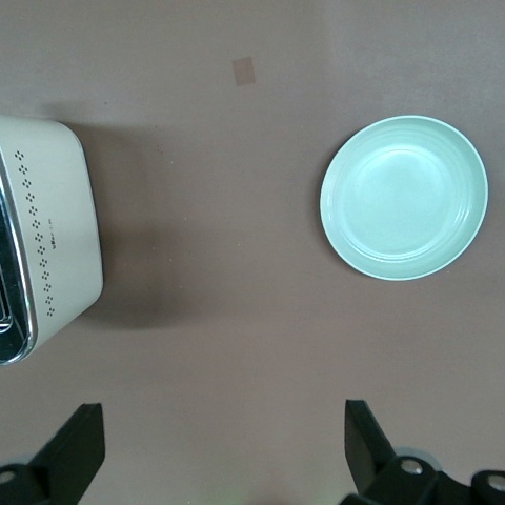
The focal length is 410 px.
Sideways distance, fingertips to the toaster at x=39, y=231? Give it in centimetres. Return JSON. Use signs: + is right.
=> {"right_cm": -20.3}
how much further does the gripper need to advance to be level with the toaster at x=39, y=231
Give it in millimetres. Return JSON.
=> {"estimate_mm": 246}
